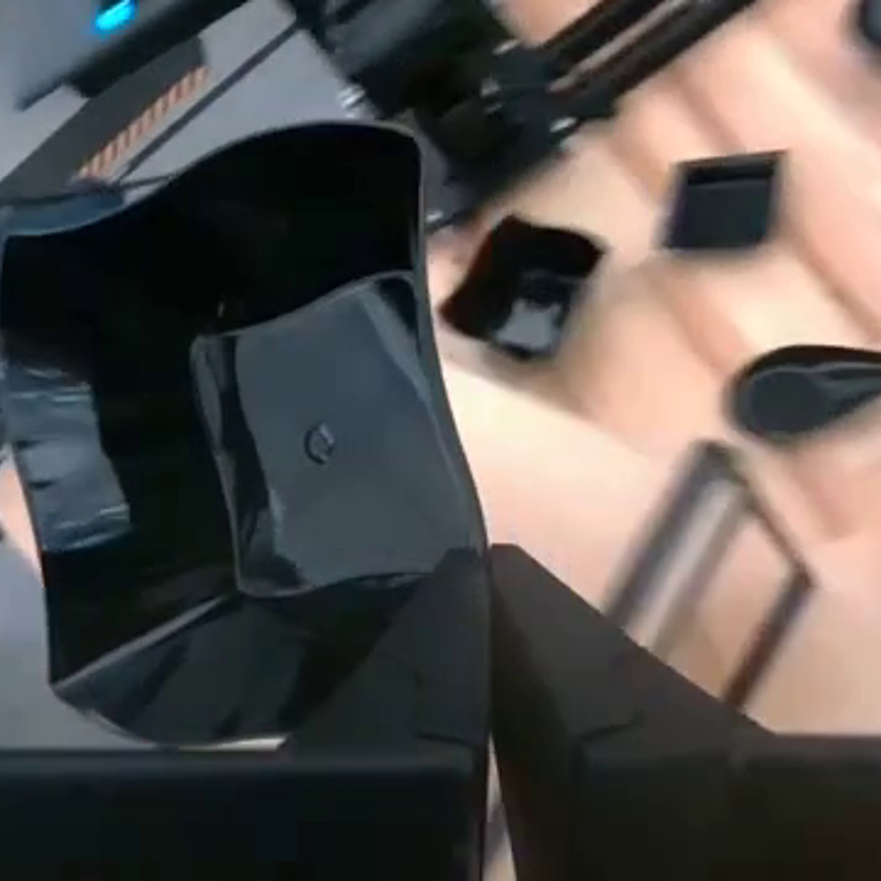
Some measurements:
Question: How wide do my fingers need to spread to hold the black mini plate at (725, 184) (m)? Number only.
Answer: 0.057

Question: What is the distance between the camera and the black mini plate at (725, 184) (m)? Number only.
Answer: 0.457

